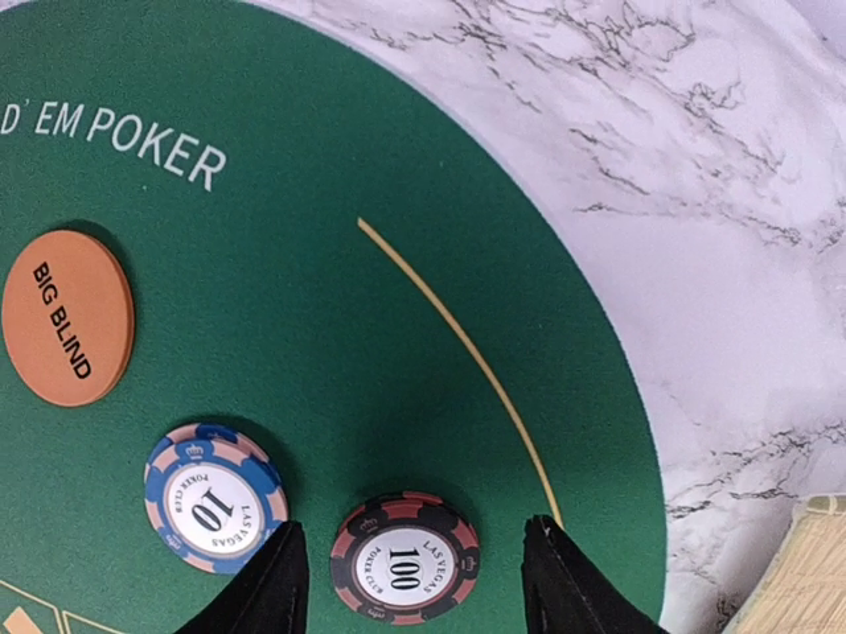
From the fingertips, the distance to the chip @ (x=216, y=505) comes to 5.2 centimeters.
